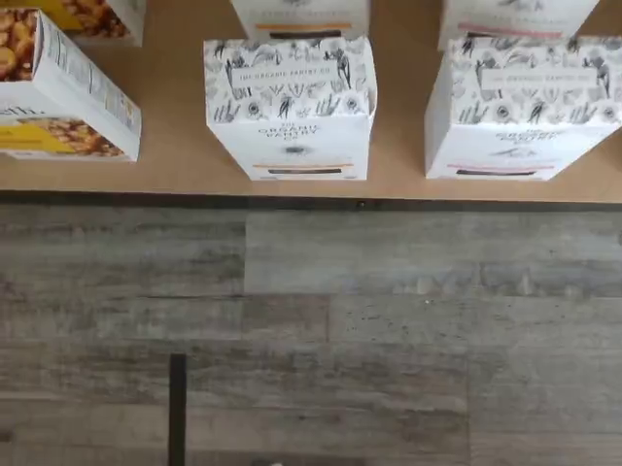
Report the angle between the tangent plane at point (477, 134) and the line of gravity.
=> 1°
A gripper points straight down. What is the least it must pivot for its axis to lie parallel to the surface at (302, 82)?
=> 80°
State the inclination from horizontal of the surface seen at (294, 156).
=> 90°
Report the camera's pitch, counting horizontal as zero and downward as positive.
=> 80°
